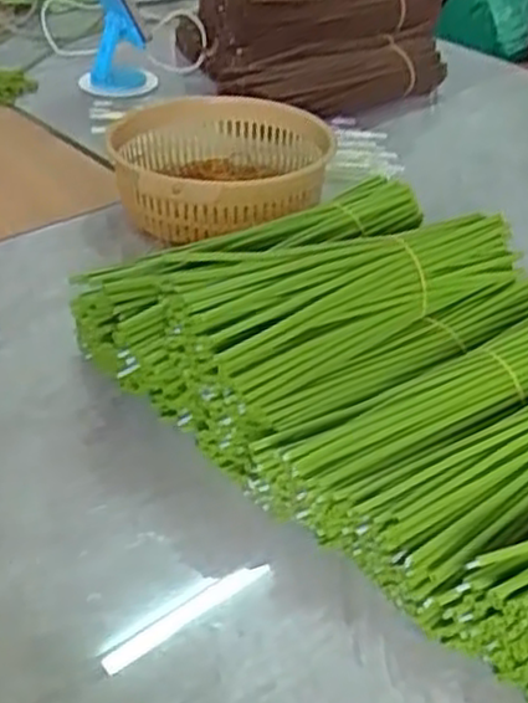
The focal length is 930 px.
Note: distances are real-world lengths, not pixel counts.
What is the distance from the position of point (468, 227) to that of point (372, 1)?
72.1cm

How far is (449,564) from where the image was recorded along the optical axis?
474 millimetres

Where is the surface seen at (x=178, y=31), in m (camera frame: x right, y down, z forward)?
(-0.126, -0.468, 1.367)

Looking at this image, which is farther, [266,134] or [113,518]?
[266,134]

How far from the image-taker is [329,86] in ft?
3.77

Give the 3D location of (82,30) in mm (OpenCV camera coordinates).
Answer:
(-282, -499, 1452)

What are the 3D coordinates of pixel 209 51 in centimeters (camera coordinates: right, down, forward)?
(-7.4, -40.6, 126.6)

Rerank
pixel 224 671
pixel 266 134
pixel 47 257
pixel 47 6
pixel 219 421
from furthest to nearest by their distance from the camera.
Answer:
pixel 47 6, pixel 266 134, pixel 47 257, pixel 219 421, pixel 224 671

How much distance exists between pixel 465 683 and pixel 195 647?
0.14 metres

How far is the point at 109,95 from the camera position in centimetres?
119.6

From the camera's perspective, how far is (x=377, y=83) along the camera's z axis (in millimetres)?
1162

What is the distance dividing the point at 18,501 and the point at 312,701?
218mm

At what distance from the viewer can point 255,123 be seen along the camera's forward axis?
0.99 meters

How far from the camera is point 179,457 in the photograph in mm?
597

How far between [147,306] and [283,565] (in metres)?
0.19

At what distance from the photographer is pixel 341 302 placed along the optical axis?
1.954 ft

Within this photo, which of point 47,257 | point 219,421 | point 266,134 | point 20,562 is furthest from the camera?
point 266,134

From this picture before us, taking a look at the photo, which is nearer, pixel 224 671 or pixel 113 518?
pixel 224 671

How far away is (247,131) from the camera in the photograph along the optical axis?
3.260ft

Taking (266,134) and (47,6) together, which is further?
(47,6)

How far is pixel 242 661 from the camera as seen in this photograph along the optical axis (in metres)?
0.46

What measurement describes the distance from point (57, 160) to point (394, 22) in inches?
21.05

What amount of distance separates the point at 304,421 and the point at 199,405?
74 mm
